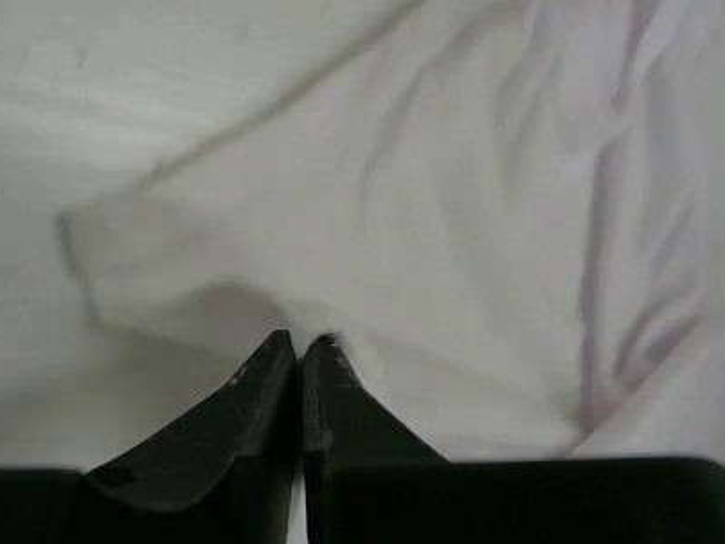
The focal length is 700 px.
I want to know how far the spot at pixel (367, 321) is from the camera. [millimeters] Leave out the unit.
212

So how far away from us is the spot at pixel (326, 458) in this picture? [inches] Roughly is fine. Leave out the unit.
3

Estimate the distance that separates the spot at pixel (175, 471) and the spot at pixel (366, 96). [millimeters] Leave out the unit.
152

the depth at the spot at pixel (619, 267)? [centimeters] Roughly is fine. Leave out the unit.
29

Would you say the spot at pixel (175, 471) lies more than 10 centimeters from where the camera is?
No.

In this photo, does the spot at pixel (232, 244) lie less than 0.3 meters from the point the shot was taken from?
Yes.

